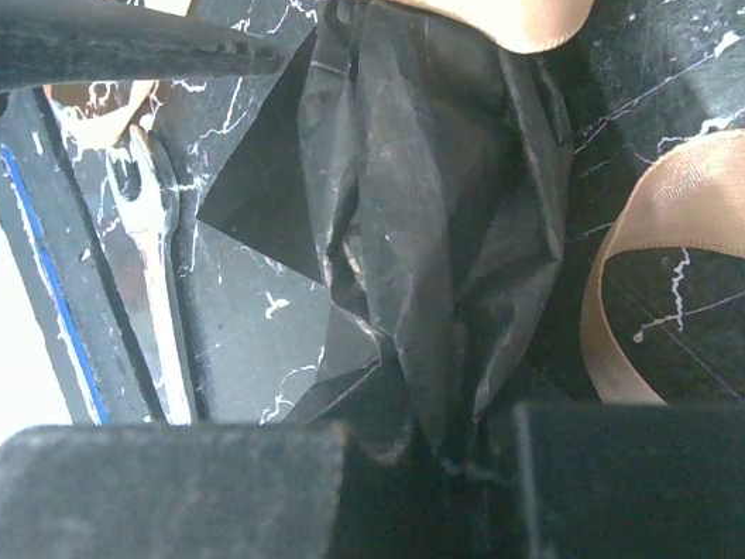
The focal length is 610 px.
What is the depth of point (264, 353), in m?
0.226
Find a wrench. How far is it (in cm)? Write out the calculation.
Position in the image: (141, 178)
Opposite edges: (129, 128), (194, 392)
Size in the image = √((194 - 129)² + (392 - 128)²) = 272 px
Physical size ≈ 11.7 cm
Depth = focal length × physical size / size in the image = 610 × 11.7 / 272 = 26.2 cm
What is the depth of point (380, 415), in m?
0.067
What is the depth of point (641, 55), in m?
0.115
